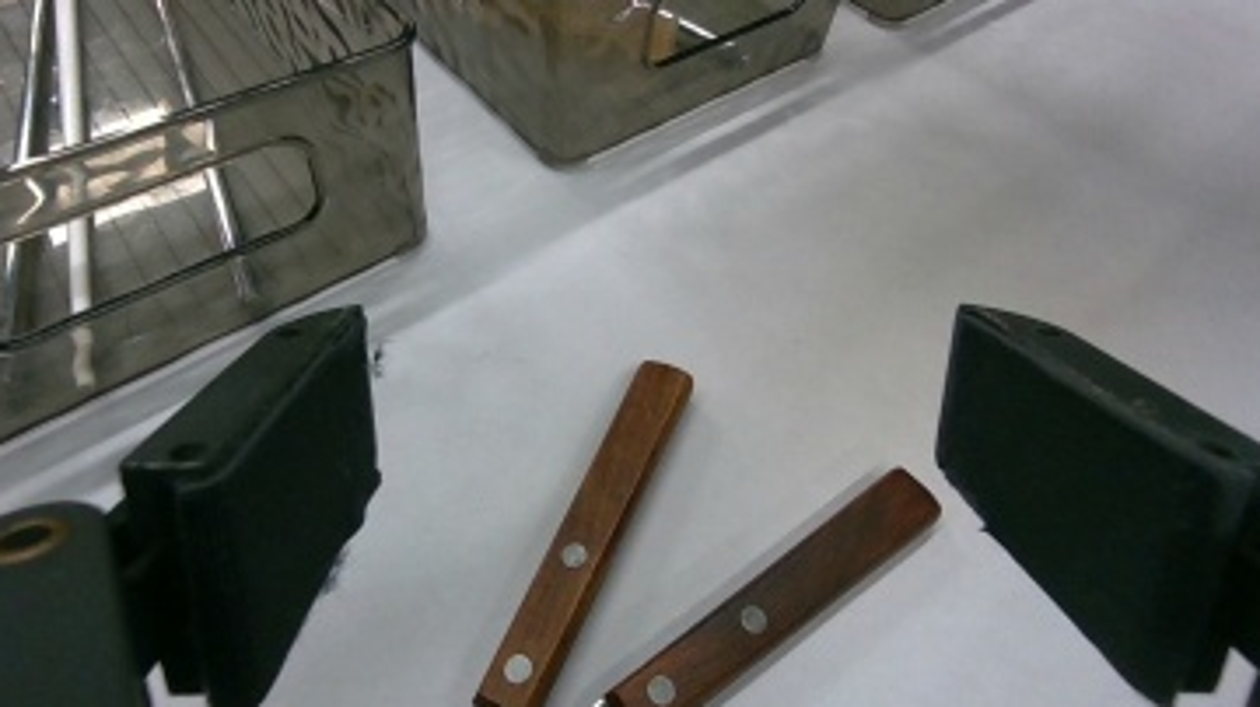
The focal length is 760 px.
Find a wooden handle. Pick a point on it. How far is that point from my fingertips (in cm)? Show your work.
Where the fingertips would meet: pixel (662, 345), depth ≈ 11.4 cm
Wooden handle: pixel (575, 565), depth ≈ 17.6 cm
Ahead = object depth - fingertip depth = 17.6 - 11.4 = 6.2 cm
Right of the fingertips ≈ -1.5 cm
Down from the fingertips ≈ 5.5 cm
Distance = √(ahead² + right² + down²) = √(6.2² + (-1.5)² + 5.5²) = 8.4 cm
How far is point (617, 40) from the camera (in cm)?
24.3
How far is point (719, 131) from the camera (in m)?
0.294
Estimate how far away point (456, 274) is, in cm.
23.9
